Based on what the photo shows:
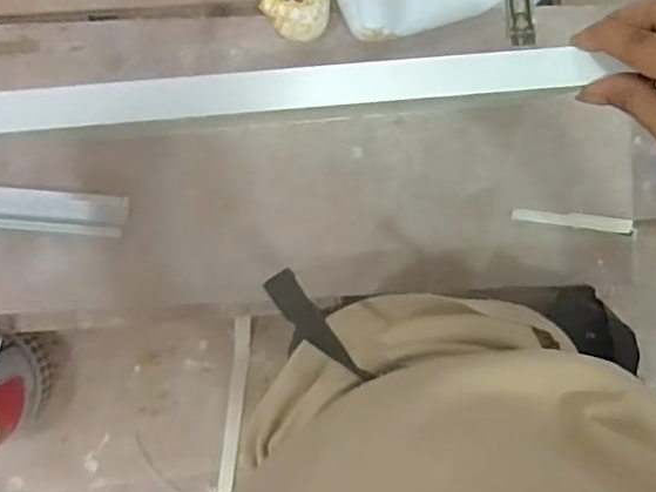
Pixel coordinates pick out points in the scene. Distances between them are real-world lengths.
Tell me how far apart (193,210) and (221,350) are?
262 millimetres

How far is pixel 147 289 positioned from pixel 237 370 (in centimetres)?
20.5

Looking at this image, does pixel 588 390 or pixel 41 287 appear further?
pixel 41 287

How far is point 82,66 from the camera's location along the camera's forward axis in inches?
29.26

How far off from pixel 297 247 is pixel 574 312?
324 millimetres

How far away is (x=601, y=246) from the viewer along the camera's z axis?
0.685 metres

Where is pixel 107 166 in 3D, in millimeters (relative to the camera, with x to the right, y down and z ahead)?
(-230, -90, 760)

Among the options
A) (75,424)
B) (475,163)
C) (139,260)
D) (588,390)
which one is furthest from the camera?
(75,424)

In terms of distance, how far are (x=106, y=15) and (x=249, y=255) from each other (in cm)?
30.2

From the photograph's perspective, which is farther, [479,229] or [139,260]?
[139,260]

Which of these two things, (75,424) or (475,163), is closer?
(475,163)

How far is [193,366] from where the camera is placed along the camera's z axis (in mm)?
953

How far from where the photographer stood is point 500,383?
1.351 feet

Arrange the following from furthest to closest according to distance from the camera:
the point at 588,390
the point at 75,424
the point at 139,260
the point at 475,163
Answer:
1. the point at 75,424
2. the point at 139,260
3. the point at 475,163
4. the point at 588,390

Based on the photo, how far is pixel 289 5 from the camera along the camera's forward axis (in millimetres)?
662

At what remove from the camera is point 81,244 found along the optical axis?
2.590ft

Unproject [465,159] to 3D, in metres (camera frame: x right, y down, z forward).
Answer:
(0.153, -0.096, 0.694)

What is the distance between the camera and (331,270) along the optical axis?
0.747 m

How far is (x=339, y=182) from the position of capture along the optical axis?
0.724 metres

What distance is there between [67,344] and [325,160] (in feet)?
1.545

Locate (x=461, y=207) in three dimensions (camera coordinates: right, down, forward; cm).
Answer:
(15.0, -4.3, 70.3)

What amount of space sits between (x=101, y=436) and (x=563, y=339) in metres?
0.720

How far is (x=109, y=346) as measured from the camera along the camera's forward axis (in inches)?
38.03
